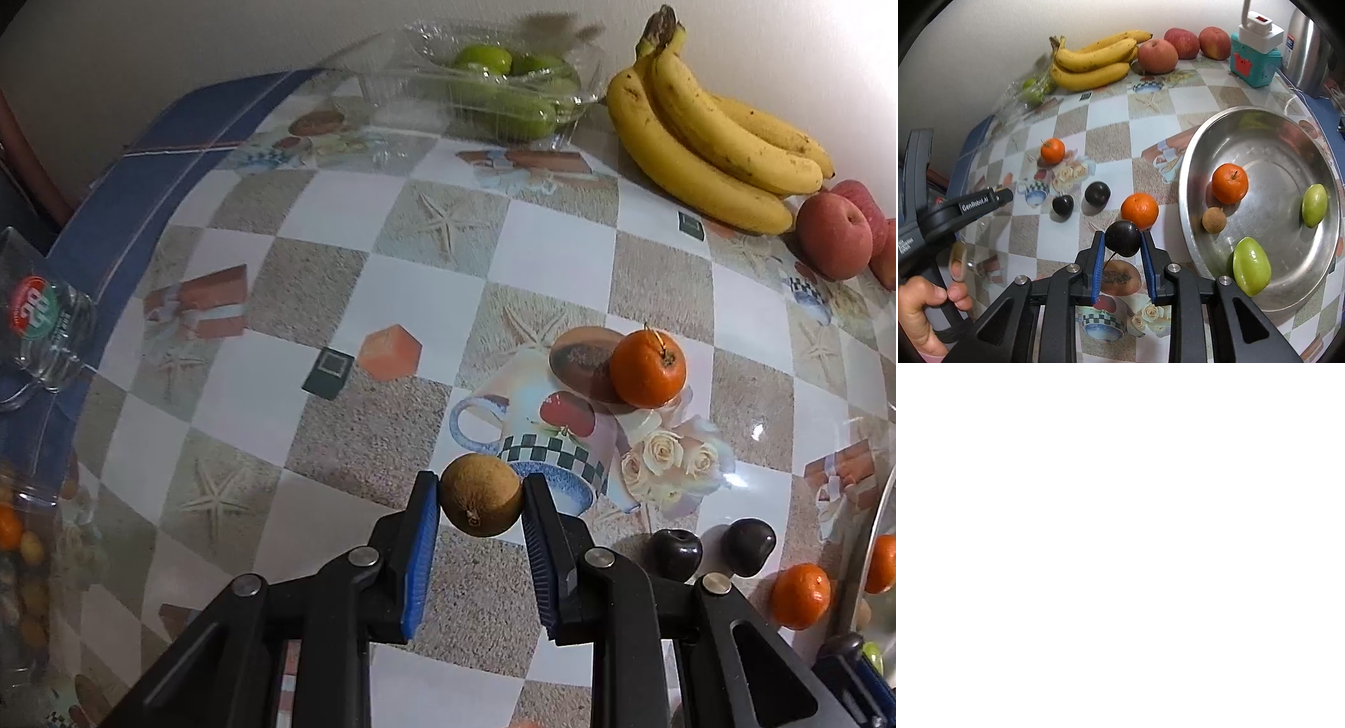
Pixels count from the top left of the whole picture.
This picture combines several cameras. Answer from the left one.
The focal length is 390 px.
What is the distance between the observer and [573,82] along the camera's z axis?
0.225 meters

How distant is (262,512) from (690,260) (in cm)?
27.8

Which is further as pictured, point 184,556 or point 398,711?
point 184,556

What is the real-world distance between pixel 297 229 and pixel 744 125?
1.084ft

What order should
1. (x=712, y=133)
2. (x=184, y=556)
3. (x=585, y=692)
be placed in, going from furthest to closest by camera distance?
1. (x=712, y=133)
2. (x=184, y=556)
3. (x=585, y=692)

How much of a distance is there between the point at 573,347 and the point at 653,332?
4.2 cm

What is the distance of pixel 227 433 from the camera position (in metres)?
0.178

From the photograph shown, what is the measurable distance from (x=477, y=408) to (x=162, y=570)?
194 mm

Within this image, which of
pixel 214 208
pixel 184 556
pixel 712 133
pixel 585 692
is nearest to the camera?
pixel 585 692

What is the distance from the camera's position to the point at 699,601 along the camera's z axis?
5.8 cm

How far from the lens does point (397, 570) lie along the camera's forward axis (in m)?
0.074

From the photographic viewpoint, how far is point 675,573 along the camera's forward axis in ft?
0.419

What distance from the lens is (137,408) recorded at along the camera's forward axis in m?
0.186

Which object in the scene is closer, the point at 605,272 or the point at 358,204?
the point at 605,272

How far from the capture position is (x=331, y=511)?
163 mm

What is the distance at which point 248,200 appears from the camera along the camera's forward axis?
23.6cm

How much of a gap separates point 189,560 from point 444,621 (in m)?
0.134

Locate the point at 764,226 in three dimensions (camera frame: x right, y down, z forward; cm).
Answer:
(22.7, -10.4, 20.3)

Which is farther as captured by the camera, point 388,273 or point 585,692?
point 388,273

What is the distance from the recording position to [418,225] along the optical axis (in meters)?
0.219

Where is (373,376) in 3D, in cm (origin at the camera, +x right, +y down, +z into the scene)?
(-3.6, 0.6, 18.6)

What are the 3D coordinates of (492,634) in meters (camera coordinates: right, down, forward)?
(0.017, 0.115, 0.138)

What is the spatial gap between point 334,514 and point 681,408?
177 millimetres
